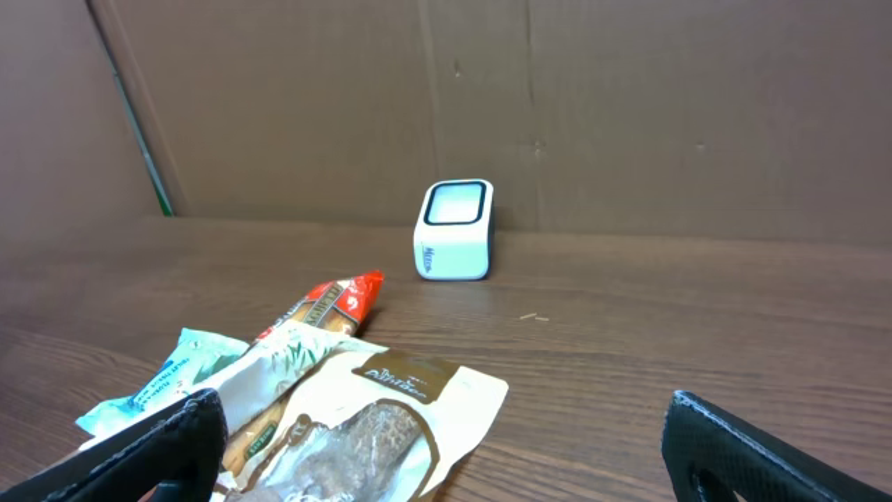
Prompt: With view-space z negative in front of the camera, would the scanner or the pouch have a z of smaller magnitude? Select the scanner or the pouch.
A: the scanner B: the pouch
Response: B

Prompt: Flicking between left and right images of a stereo camera here, which would appear to jump less: the pouch or the scanner?
A: the scanner B: the pouch
Response: A

